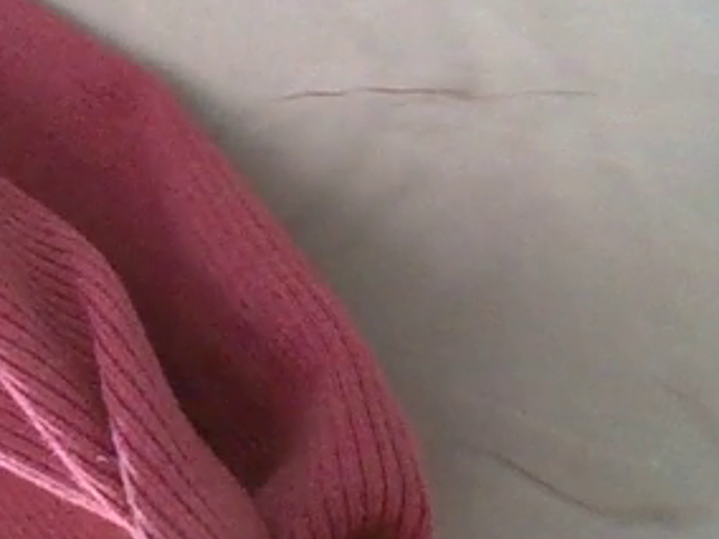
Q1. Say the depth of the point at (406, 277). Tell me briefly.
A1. Estimated at 127 mm.

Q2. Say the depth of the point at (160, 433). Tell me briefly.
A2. Estimated at 93 mm.

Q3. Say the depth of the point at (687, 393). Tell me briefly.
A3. Estimated at 115 mm.

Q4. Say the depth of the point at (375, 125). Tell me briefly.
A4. Estimated at 124 mm.

